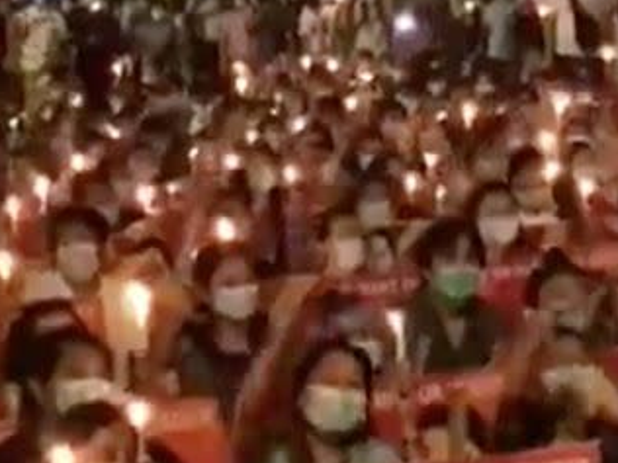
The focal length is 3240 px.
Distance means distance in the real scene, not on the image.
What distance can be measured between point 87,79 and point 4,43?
68.1 inches

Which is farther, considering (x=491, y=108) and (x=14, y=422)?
(x=491, y=108)

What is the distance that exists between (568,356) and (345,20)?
17.9 meters

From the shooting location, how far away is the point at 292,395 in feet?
27.8

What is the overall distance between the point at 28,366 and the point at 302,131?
6996 millimetres

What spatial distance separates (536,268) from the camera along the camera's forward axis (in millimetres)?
10231

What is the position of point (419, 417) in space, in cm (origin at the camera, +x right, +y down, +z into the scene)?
(30, 51, 895)

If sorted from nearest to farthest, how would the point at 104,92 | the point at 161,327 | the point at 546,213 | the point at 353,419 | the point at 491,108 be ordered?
the point at 353,419 < the point at 161,327 < the point at 546,213 < the point at 491,108 < the point at 104,92

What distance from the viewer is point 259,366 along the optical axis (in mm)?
8976

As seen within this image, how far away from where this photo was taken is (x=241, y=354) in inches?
369

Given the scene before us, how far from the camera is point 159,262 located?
35.2 ft

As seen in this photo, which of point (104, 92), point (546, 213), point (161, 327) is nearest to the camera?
point (161, 327)

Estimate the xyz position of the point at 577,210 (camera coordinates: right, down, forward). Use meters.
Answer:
(1.05, -0.08, 12.63)

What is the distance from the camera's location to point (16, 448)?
24.2 feet

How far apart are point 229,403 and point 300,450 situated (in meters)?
0.73

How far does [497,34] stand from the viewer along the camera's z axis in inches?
964

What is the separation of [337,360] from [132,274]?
2339mm

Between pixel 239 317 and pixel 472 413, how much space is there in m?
1.00

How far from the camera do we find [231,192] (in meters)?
12.5

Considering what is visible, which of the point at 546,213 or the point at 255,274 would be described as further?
the point at 546,213

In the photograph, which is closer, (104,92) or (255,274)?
(255,274)

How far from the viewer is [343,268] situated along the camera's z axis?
11646 mm

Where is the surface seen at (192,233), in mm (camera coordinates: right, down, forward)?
(-431, 7, 12041)
